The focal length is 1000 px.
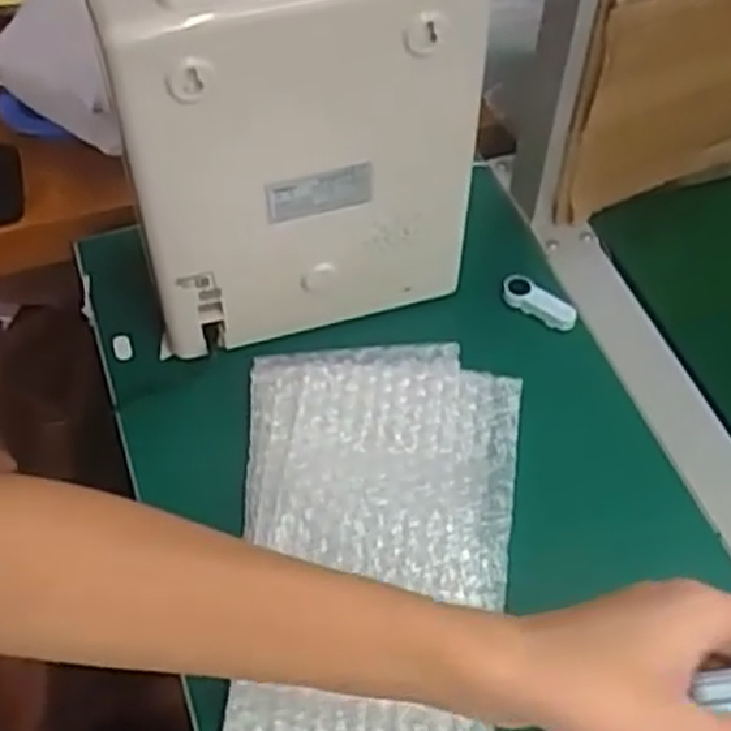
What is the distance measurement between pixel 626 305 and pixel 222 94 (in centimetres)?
30.9

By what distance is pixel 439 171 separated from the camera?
0.55 metres

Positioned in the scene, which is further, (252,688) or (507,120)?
(507,120)

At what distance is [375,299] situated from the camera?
625 millimetres

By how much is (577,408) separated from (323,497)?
0.568 feet

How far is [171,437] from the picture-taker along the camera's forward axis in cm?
60.5

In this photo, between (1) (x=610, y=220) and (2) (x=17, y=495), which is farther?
(1) (x=610, y=220)

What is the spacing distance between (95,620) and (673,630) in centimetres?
22.9

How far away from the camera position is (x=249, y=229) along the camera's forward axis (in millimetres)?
544

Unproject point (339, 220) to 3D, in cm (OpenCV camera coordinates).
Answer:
(-1.5, -8.1, 56.0)

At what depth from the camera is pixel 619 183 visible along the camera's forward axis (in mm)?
676

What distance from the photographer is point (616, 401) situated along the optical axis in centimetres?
60.6

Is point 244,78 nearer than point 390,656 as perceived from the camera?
No

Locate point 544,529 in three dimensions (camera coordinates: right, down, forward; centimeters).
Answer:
(9.7, 8.9, 54.6)

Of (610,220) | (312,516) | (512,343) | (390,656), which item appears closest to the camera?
(390,656)

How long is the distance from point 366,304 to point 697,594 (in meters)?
0.29

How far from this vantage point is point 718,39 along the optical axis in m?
0.59

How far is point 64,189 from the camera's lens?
69.4cm

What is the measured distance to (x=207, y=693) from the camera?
469 millimetres

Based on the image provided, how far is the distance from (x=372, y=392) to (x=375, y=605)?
18.4 centimetres

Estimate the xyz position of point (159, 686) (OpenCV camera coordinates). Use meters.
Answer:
(-0.236, 0.366, 1.139)

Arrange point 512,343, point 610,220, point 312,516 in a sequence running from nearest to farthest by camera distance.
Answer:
point 312,516, point 512,343, point 610,220

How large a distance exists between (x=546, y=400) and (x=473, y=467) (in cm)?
9.4
